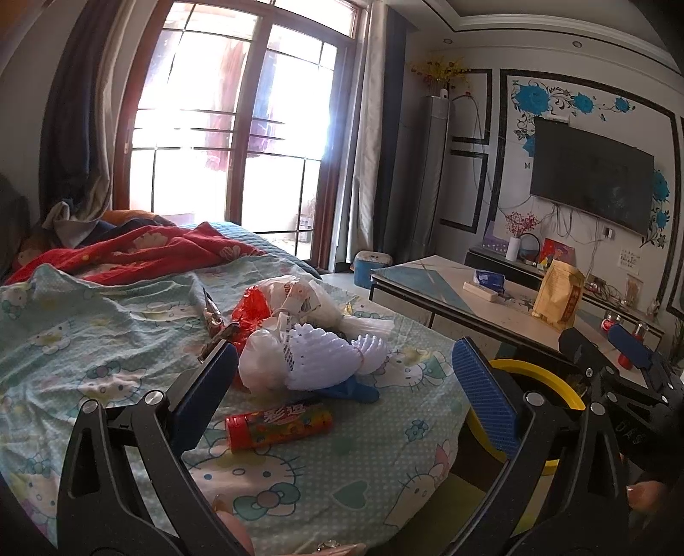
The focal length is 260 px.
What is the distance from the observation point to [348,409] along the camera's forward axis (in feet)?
0.81

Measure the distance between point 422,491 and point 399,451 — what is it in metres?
0.05

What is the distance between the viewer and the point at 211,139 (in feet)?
4.80

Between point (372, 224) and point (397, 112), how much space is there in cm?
109.9

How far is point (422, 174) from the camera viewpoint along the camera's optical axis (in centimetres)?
229.9

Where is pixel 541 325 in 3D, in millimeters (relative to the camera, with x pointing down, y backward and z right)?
(205, -799, 776)

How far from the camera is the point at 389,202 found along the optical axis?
2370 millimetres

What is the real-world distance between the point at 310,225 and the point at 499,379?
2282mm

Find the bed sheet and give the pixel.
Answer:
[107,326]

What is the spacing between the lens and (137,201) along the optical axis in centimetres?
125.0

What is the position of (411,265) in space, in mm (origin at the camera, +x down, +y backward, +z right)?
(-36, -1338, 359)

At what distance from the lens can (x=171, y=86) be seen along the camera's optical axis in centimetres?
109.8

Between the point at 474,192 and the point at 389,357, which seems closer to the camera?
the point at 389,357

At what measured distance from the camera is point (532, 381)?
0.41 m

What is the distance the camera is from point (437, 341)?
40.1 cm

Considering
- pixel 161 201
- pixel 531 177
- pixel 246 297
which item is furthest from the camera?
pixel 531 177

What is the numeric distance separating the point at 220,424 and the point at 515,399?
8.91 inches

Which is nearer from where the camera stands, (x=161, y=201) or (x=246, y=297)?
(x=246, y=297)
